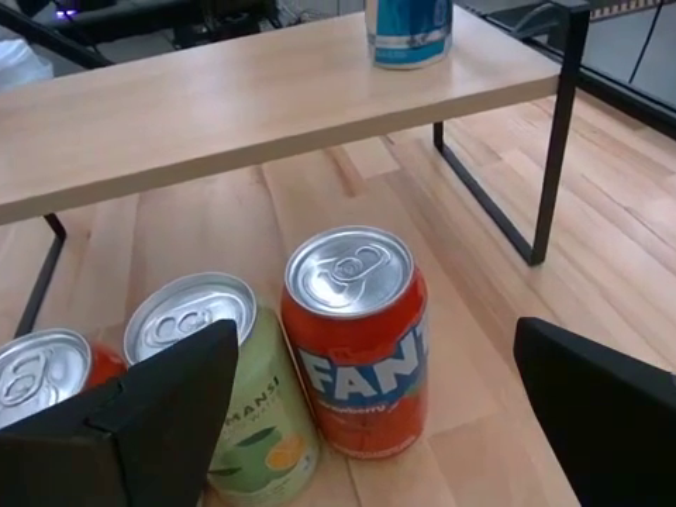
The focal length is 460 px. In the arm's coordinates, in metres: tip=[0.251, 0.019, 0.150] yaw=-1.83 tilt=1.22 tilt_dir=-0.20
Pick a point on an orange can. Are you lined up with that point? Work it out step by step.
Orange can: at (357, 345)
Spot straight below the gripper: below the picture
Gap right in the picture: about -0.013 m
Gap up in the picture: about 0.043 m
Picture right, in the arm's axes = (cos(yaw), sin(yaw)) = (cos(-1.83), sin(-1.83)) = (-0.256, -0.967)
Picture up, in the arm's axes = (-sin(yaw), cos(yaw)) = (0.967, -0.256)
Move = gap right * picture right + gap up * picture up = -0.013 * (-0.256, -0.967) + 0.043 * (0.967, -0.256) = (0.045, 0.002) m
New position = tip + move = (0.251, 0.019) + (0.045, 0.002) = (0.296, 0.021) m
Distance to move = sqrt(0.045^2 + 0.002^2) = 0.045 m
Lined up (within 0.02 m)? 0.045 >= 0.02, so no
